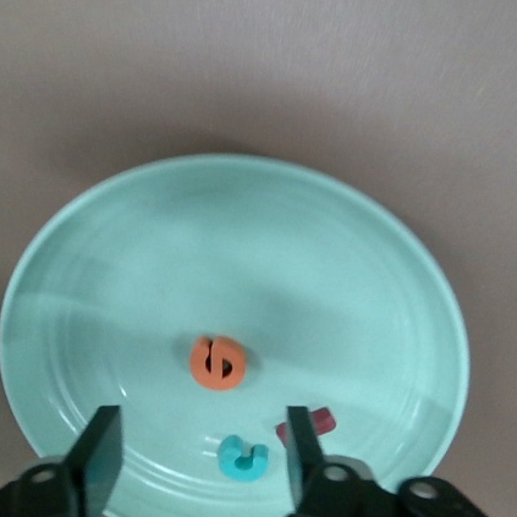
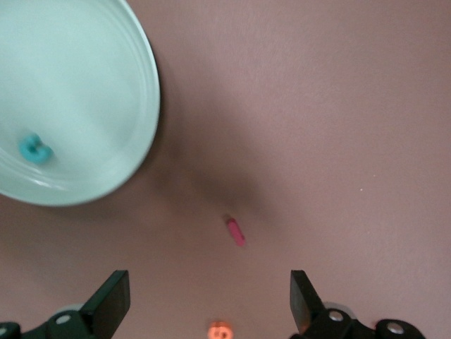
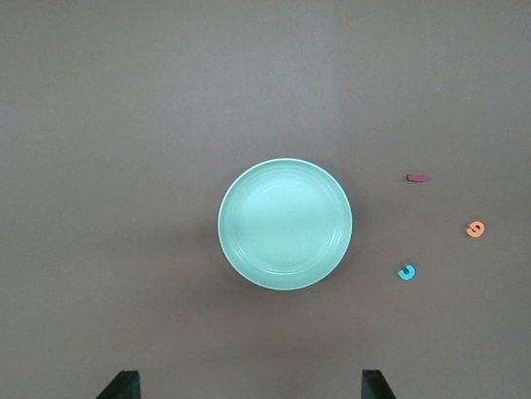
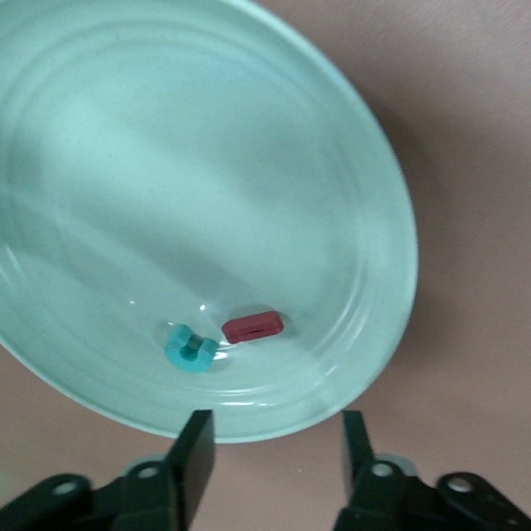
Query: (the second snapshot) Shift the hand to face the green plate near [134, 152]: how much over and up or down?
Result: 70 millimetres to the left, 73 millimetres up
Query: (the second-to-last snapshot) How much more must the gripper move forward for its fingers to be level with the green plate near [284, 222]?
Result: 416 millimetres
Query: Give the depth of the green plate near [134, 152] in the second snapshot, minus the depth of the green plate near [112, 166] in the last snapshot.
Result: 57 millimetres
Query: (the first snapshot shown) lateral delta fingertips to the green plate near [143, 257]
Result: 28 millimetres to the left
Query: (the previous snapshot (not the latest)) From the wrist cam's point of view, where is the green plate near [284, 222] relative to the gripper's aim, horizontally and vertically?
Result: 23 millimetres to the right, 46 millimetres up
